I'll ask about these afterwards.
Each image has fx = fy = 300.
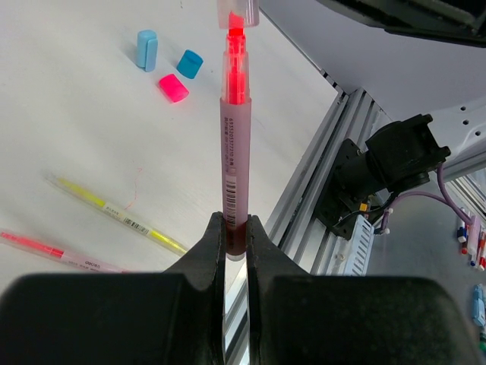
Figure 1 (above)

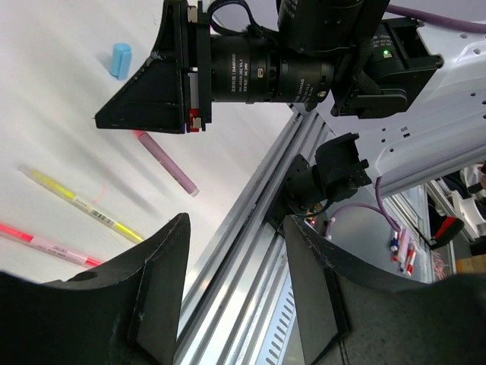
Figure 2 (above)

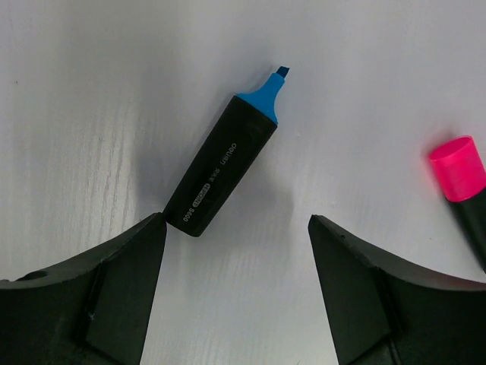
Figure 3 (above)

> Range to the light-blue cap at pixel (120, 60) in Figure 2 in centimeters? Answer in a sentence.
The image puts the light-blue cap at pixel (120, 60) in Figure 2 at a depth of 37.8 centimetres.
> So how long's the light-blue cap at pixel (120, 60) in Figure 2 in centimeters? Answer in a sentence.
At its longest, the light-blue cap at pixel (120, 60) in Figure 2 measures roughly 4.6 centimetres.
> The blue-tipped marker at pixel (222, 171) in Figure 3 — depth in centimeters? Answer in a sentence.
The blue-tipped marker at pixel (222, 171) in Figure 3 appears at a camera distance of 14.7 centimetres.
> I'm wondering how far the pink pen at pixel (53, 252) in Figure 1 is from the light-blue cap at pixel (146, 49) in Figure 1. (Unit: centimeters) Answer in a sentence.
The vector from the light-blue cap at pixel (146, 49) in Figure 1 to the pink pen at pixel (53, 252) in Figure 1 has a length of 24.1 centimetres.
